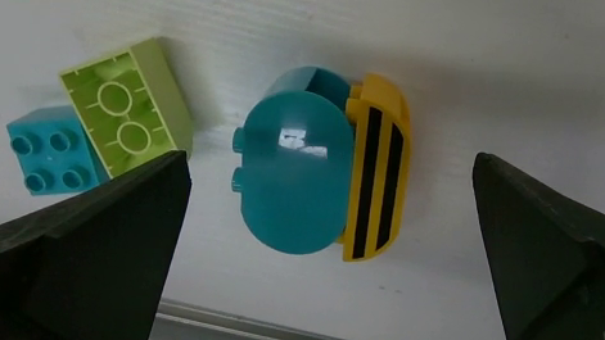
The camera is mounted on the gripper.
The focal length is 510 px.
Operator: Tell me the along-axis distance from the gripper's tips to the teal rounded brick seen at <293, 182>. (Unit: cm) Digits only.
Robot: 0.9
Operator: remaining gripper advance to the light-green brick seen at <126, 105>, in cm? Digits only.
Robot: 3.4
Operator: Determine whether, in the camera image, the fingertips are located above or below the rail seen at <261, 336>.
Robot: above
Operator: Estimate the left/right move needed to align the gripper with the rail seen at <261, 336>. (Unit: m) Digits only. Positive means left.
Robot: 0.037
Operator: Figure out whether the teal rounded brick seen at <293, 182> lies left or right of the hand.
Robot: left
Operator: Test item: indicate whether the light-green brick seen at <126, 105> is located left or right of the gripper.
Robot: left
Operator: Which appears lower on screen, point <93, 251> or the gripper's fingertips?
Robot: point <93, 251>
